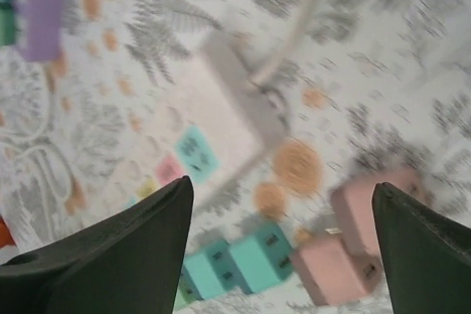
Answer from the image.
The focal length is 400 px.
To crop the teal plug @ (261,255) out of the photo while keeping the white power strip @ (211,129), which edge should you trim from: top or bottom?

bottom

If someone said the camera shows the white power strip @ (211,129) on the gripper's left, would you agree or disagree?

agree

